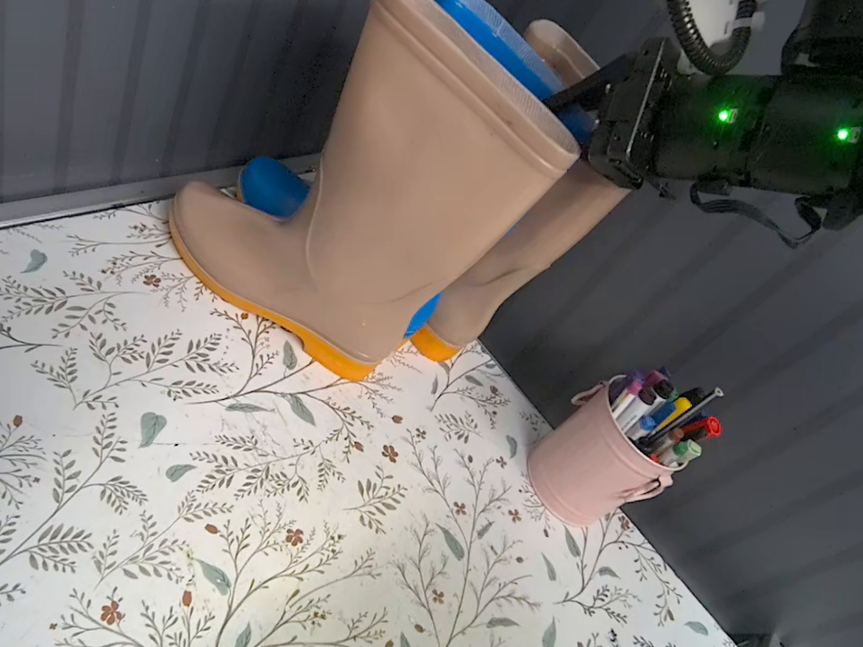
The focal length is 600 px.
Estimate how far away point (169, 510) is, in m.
0.426
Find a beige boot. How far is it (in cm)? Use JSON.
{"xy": [447, 149], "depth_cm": 40.6}
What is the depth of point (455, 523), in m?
0.534
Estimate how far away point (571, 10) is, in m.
0.571
